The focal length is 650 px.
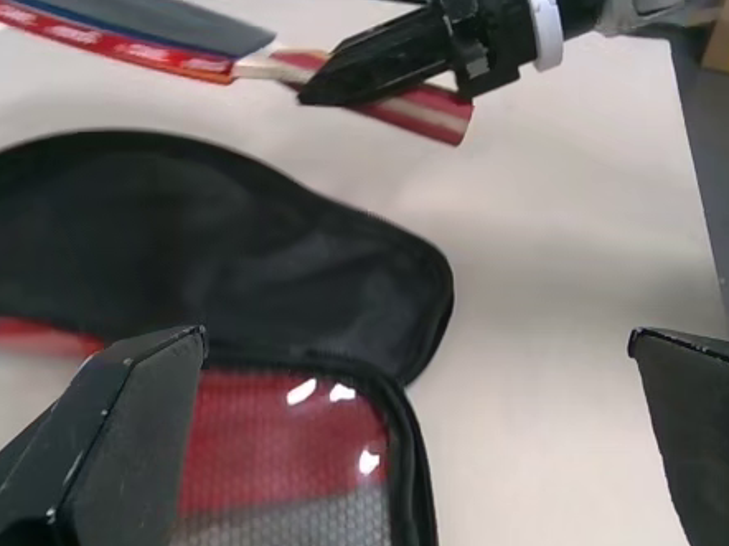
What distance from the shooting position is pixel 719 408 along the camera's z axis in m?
0.08

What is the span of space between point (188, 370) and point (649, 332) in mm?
70

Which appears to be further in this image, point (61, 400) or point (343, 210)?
point (343, 210)

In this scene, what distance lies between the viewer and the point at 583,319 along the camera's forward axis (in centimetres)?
31.7

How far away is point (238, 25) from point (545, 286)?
204mm

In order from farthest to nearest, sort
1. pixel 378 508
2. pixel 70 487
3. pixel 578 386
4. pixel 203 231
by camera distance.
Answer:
pixel 203 231
pixel 578 386
pixel 378 508
pixel 70 487

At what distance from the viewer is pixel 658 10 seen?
296 mm

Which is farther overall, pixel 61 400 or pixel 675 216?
pixel 675 216

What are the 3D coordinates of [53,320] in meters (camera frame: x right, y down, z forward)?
(-0.130, 0.020, 0.275)

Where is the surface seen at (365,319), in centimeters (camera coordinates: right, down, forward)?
(0.0, 2.1, 29.6)

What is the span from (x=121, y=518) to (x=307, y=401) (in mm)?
185

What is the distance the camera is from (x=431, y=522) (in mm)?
211

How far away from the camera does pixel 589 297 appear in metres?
0.33

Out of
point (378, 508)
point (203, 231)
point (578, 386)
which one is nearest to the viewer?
point (378, 508)

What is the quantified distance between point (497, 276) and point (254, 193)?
145mm

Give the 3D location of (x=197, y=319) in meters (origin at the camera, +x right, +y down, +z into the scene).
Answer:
(-0.074, 0.020, 0.290)

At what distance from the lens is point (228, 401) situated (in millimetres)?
249

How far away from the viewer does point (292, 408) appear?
24.9cm

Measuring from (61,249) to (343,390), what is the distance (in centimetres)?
17.0

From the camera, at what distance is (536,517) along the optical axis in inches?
9.03

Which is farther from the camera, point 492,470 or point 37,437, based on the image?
point 492,470

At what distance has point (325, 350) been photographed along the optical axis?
0.903ft

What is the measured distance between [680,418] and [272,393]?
18.3 centimetres
